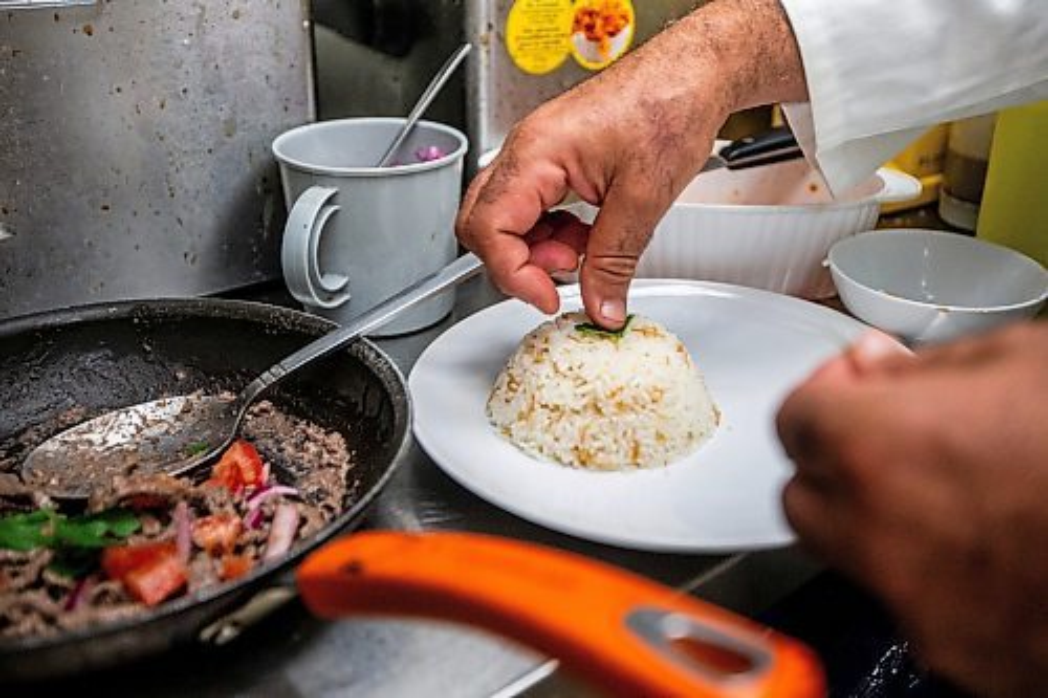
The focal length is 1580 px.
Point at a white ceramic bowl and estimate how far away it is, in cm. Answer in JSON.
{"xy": [766, 227], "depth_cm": 104.1}
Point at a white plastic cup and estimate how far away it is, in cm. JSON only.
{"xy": [367, 216], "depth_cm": 98.6}
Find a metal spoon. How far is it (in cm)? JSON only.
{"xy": [193, 413], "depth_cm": 90.5}
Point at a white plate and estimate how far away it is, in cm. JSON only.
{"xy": [661, 495], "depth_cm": 83.6}
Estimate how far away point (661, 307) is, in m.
1.019
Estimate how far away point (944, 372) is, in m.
0.602
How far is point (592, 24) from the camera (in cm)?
111.9
